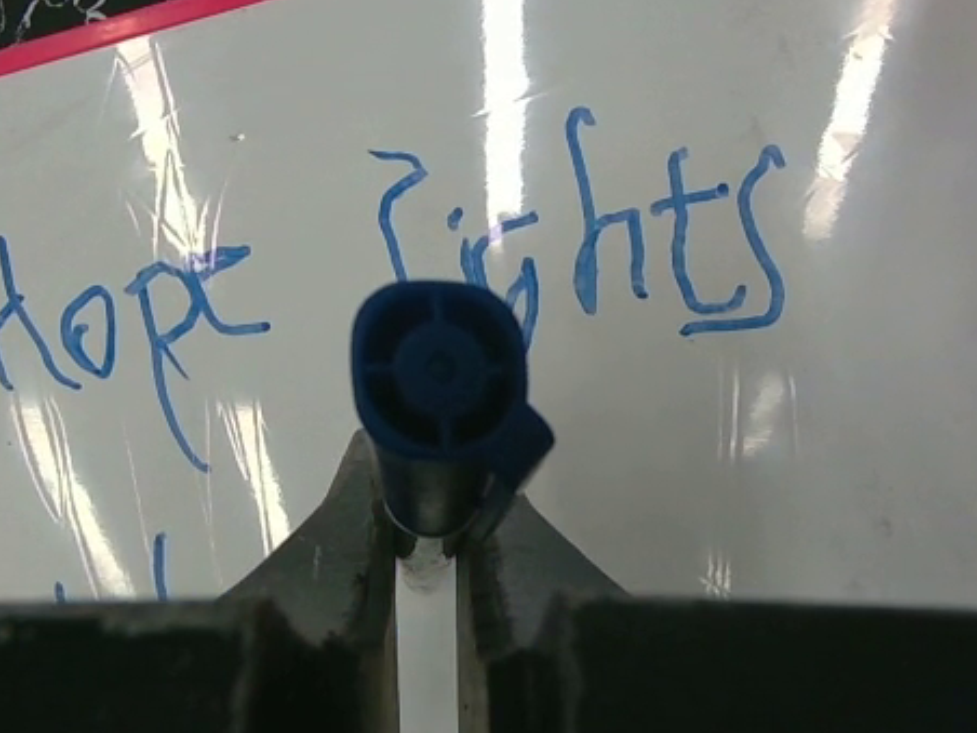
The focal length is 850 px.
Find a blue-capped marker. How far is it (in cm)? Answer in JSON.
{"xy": [457, 433], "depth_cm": 6.5}
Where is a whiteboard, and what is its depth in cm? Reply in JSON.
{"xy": [768, 109], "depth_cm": 18.7}
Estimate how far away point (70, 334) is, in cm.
21.7
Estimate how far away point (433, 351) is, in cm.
6.3
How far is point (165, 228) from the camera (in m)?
0.210
